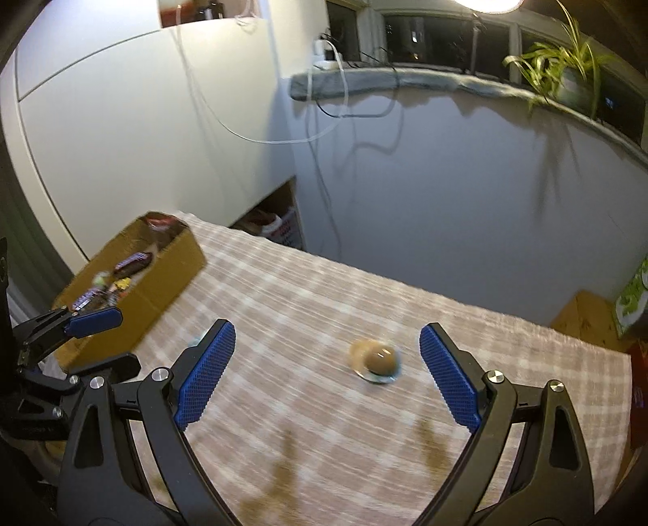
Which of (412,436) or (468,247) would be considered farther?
(468,247)

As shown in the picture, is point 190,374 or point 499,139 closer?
point 190,374

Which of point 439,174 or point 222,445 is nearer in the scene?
point 222,445

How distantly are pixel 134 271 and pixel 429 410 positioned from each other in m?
0.42

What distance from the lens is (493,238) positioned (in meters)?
0.54

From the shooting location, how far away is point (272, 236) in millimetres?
812

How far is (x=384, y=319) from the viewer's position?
0.752 ft

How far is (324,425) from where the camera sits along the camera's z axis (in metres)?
0.16

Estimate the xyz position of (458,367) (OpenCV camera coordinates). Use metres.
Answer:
(0.048, 0.040, 0.074)

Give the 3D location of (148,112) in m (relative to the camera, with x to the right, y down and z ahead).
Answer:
(-0.333, -0.270, 0.324)

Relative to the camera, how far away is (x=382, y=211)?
0.69 metres

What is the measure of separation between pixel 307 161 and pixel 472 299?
0.68 metres

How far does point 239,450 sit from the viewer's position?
148 mm

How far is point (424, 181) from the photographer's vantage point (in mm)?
561

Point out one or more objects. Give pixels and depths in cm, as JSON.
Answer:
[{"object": "box", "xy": [162, 279], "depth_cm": 25.0}]

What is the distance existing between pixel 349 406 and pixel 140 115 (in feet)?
1.78

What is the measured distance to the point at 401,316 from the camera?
22.8 centimetres

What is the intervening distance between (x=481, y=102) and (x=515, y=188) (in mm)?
206
